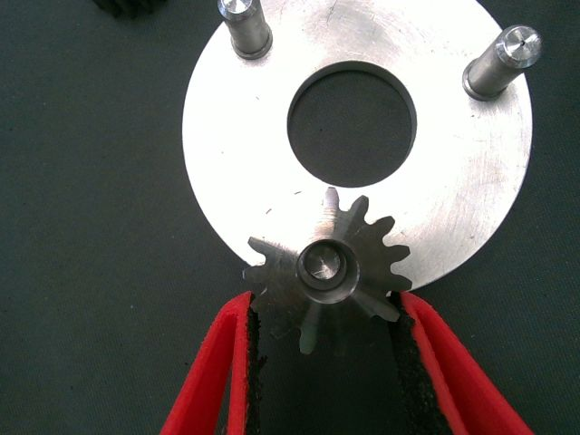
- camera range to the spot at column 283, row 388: 140 mm.
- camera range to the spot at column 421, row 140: 133 mm.
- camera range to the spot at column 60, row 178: 149 mm.
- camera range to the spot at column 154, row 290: 145 mm.
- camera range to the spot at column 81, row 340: 146 mm.
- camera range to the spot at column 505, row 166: 130 mm.
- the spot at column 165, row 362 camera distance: 143 mm.
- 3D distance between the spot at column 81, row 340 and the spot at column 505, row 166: 184 mm.
